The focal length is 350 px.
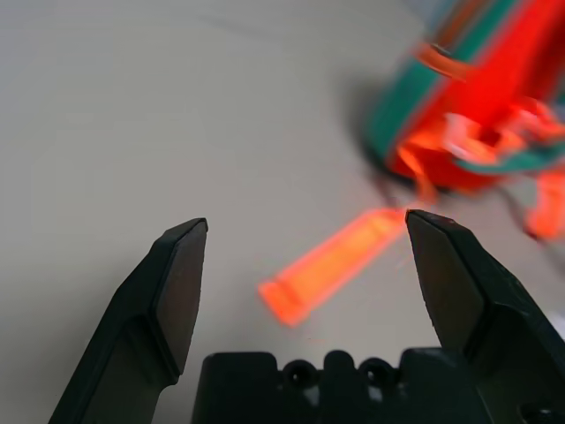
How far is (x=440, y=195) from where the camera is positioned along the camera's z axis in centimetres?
39.5

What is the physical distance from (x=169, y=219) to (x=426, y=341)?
0.647ft

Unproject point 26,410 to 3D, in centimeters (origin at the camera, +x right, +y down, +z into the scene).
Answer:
(-9.7, 7.5, 13.2)

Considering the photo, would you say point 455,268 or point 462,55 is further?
point 462,55

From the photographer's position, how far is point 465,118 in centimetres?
29.1

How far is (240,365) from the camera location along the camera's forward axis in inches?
2.51

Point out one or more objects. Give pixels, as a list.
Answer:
- long strap (332, 265)

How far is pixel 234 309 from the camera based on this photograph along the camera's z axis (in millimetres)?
196

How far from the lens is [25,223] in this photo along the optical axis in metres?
0.17

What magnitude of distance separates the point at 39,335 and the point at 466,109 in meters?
0.32

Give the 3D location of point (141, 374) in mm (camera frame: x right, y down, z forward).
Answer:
(-32, 36, 78)

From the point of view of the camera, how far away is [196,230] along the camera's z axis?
11.2 centimetres

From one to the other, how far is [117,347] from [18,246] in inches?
5.16

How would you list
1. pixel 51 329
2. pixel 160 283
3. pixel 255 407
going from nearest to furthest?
pixel 255 407 → pixel 160 283 → pixel 51 329

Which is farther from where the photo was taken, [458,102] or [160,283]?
[458,102]

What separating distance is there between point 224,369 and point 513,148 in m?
0.32

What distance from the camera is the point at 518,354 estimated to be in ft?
0.23

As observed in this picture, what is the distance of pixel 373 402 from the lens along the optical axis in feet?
0.18
